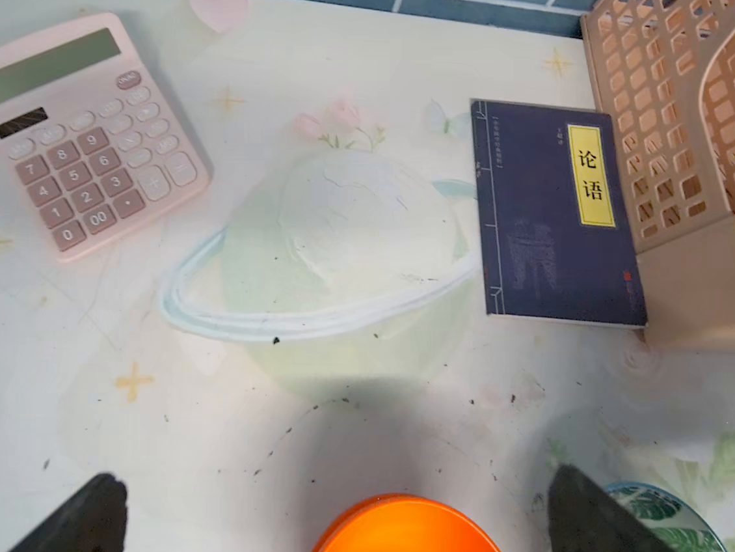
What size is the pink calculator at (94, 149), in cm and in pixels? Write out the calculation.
Actual span ≈ 14.9 cm
Opposite edges: (29, 35), (138, 226)
Apparent span = sqrt((138 - 29)^2 + (226 - 35)^2) = 220 px
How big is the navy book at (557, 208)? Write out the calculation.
Actual span ≈ 18.2 cm
Opposite edges: (549, 107), (567, 320)
Apparent span = sqrt((567 - 549)^2 + (320 - 107)^2) = 214 px
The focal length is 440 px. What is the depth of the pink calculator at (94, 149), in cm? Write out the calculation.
Depth = focal length * actual span / apparent span = 440 * 14.9 / 220 = 29.8 cm
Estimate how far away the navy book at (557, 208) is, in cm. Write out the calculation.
Depth = focal length * actual span / apparent span = 440 * 18.2 / 214 = 37.4 cm
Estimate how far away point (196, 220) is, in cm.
32.7
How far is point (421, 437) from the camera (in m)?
0.30
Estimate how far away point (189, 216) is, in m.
0.33
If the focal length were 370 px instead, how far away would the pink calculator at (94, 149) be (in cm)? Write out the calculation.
Depth = focal length * actual span / apparent span = 370 * 14.9 / 220 = 25.1 cm
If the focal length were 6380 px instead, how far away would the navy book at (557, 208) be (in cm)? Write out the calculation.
Depth = focal length * actual span / apparent span = 6380 * 18.2 / 214 = 542.6 cm
